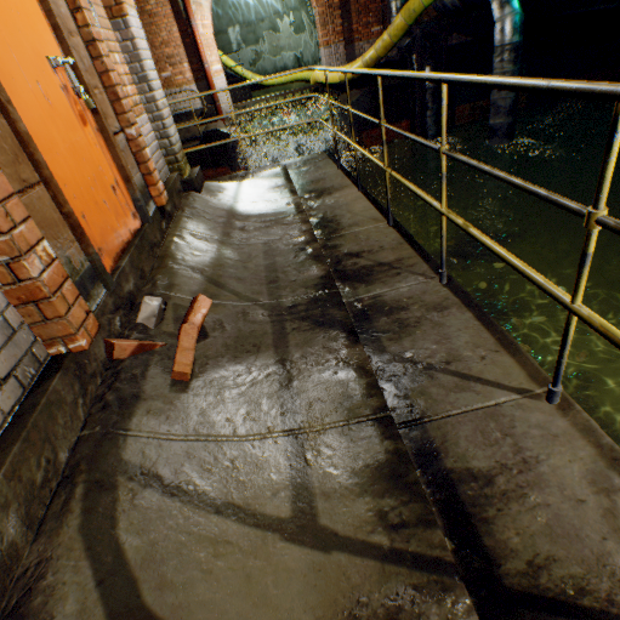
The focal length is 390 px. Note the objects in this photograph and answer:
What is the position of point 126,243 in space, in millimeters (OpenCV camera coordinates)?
(-1310, -467, 2801)

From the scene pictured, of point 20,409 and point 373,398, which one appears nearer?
point 20,409

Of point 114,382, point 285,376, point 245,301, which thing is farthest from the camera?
point 245,301

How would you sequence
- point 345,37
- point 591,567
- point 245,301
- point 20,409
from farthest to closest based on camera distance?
point 345,37 → point 245,301 → point 20,409 → point 591,567

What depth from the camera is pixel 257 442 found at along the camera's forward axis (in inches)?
70.0

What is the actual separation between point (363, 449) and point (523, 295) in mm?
11311

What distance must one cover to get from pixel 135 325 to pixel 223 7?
73.2 feet

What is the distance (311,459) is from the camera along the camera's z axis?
5.54ft

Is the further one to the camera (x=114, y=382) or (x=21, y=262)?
(x=114, y=382)

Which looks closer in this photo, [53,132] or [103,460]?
[103,460]

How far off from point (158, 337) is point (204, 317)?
0.30 meters

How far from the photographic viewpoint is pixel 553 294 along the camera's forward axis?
164cm

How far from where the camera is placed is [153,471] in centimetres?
156

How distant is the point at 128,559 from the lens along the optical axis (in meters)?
1.26

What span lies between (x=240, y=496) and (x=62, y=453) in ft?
2.40

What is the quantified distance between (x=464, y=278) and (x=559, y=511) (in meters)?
11.5

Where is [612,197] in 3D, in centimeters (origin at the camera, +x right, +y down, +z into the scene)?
(987, -364, 1293)

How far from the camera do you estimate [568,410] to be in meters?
1.80

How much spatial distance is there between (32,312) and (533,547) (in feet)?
7.14

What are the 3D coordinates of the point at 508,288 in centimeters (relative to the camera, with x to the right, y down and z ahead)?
(591, -61, 1160)

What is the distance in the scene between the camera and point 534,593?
1243mm

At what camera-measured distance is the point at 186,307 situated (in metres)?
2.65

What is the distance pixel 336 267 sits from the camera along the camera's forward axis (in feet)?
11.3
